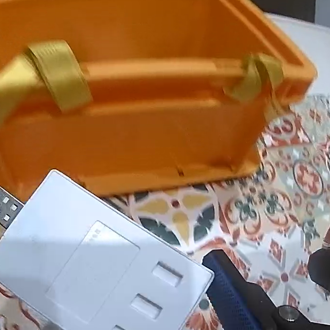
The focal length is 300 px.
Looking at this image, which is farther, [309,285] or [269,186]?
[269,186]

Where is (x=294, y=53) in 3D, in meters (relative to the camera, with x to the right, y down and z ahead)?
(0.116, -0.095, 0.226)

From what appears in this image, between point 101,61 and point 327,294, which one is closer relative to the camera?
point 327,294

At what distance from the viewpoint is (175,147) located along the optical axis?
0.842 feet

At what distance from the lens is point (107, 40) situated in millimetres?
322

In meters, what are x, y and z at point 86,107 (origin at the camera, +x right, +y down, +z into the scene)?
(-0.047, -0.036, 0.175)

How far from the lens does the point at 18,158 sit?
0.674 ft

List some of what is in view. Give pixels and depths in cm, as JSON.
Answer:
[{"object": "silver USB plug", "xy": [4, 206], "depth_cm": 10.3}, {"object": "open orange crate", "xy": [116, 117], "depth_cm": 19.2}]

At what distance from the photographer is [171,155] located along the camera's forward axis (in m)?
0.27

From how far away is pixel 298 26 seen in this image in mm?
649

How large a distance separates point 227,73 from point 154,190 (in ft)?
0.48

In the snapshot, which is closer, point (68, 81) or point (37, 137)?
point (68, 81)

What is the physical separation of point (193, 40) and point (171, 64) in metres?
0.21

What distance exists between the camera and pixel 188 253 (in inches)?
10.21

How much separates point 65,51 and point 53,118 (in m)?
0.04

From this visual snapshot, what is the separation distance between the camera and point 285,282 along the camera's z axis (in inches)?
10.28

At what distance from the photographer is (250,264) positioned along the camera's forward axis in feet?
0.87

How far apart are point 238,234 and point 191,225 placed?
50mm
